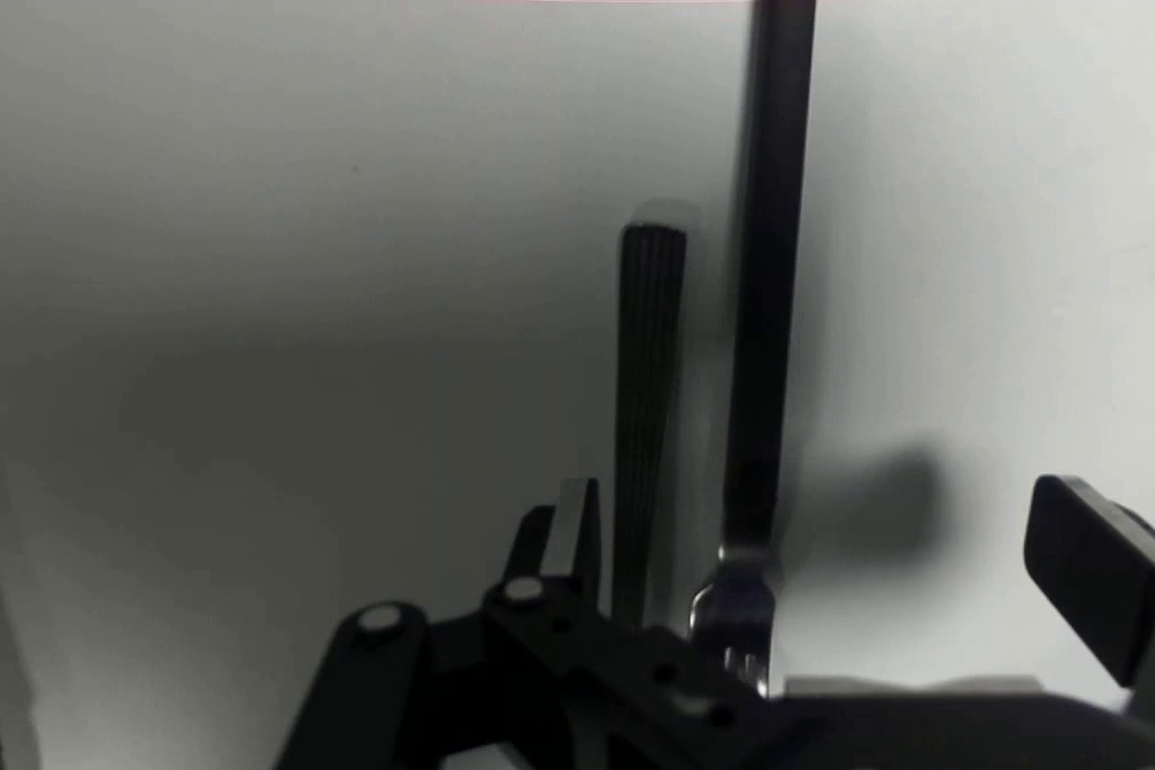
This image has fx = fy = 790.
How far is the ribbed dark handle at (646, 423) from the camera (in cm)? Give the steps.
Actual span ~ 1.3 cm
Endpoints: (615, 422), (672, 425)
Span in pixels = sqrt((672 - 615)**2 + (425 - 422)**2) = 57 px
Depth = focal length * actual span / span in pixels = 790 * 1.3 / 57 = 18.0 cm
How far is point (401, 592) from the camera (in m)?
0.190
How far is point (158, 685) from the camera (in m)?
0.194
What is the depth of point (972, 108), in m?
0.161
